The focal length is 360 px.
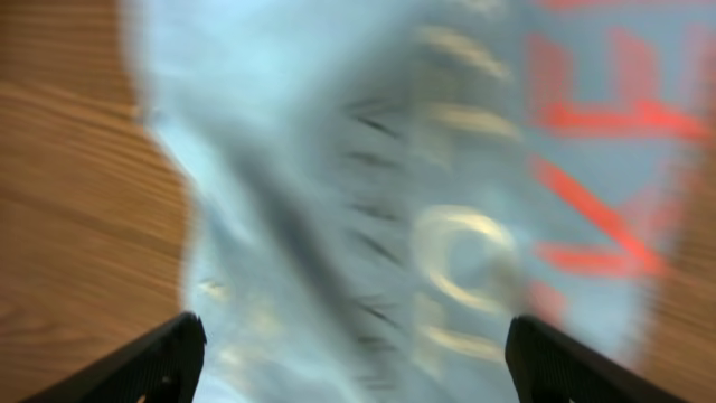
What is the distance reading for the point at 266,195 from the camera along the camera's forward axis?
0.192 meters

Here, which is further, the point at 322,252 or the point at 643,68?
the point at 322,252

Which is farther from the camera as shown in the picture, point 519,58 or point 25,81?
point 25,81

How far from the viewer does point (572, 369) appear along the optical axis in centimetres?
6.8

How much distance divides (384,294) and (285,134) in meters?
0.097

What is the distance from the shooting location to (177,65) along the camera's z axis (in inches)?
7.33

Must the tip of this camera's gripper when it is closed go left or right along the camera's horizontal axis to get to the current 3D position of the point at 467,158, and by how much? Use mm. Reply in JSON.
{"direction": "right", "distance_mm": 51}

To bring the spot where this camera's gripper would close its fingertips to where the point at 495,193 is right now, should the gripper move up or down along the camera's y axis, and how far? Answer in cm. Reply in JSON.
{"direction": "up", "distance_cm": 3.8}

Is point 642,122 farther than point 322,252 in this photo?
No

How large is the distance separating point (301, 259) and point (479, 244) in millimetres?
92

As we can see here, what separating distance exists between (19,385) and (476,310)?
0.345 m

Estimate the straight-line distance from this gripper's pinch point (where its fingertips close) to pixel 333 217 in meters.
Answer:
0.096

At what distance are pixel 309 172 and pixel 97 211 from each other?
141mm

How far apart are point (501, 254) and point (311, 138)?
10.7 centimetres

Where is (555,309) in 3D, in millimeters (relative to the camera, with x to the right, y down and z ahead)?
(96, 52, 172)

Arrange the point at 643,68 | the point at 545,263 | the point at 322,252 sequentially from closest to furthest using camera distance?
the point at 643,68 → the point at 545,263 → the point at 322,252

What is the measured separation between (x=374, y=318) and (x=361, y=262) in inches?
1.28

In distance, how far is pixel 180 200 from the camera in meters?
0.205

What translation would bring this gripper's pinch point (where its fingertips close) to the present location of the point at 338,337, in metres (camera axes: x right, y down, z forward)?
(-0.009, 0.042, 0.108)

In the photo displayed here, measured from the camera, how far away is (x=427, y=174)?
6.72 inches

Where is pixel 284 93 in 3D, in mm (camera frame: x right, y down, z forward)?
(-34, -52, 177)

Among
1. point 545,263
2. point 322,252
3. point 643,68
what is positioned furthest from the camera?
point 322,252

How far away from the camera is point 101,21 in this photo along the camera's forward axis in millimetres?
190

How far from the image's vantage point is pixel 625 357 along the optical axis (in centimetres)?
16.9

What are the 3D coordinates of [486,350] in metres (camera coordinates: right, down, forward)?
(0.067, 0.077, 0.184)

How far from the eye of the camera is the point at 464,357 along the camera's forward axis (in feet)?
0.616

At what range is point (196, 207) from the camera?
0.669 ft
